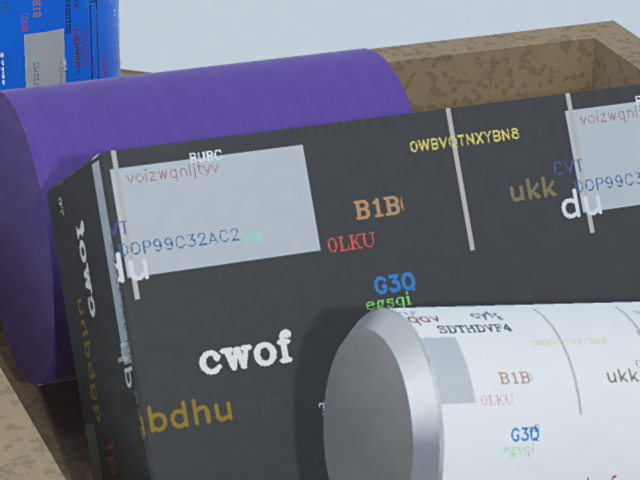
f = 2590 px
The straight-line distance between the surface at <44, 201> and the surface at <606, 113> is 5.8 inches.
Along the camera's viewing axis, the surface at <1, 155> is 28.1 inches out.
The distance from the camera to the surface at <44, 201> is 26.6 inches.
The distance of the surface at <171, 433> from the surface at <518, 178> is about 4.2 inches.
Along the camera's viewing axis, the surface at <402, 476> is 20.8 inches out.
